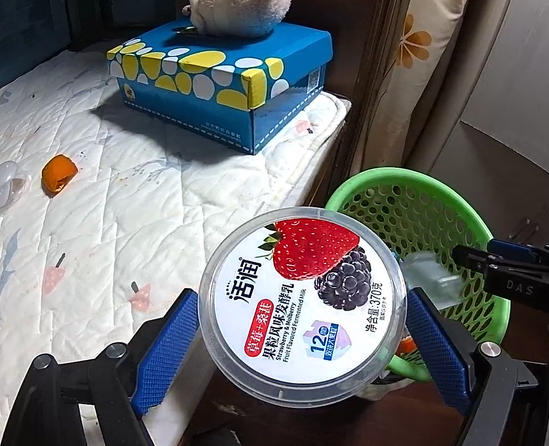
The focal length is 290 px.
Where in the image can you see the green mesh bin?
(377, 181)

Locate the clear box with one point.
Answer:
(428, 275)

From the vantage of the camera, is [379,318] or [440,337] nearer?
[440,337]

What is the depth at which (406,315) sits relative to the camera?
108 millimetres

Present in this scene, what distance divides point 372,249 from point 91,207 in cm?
24.4

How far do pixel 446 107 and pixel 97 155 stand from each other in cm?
73.0

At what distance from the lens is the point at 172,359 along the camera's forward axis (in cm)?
8.9

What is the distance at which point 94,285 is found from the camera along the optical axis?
19.0cm

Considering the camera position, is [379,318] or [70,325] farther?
[70,325]

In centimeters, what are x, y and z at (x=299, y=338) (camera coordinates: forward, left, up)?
(10.5, -0.9, -4.4)

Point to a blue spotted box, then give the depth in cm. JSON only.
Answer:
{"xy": [226, 87], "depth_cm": 21.1}

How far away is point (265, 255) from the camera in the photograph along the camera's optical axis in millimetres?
125

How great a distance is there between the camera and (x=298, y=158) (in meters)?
0.271

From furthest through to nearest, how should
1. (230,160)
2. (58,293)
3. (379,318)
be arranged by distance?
1. (230,160)
2. (58,293)
3. (379,318)

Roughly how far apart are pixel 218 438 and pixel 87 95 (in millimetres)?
594

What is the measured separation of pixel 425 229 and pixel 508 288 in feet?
0.904

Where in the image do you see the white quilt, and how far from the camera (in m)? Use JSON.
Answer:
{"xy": [66, 270], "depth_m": 0.194}

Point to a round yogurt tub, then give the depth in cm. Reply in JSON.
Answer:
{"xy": [301, 308], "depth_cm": 11.1}

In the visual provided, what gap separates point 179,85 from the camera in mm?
234

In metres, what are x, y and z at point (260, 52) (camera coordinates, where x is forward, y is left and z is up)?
(0.223, 0.015, 0.150)

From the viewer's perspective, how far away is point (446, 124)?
1.859 ft

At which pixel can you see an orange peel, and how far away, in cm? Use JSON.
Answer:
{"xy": [59, 174], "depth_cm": 23.7}

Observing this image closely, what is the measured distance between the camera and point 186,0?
32.2 centimetres
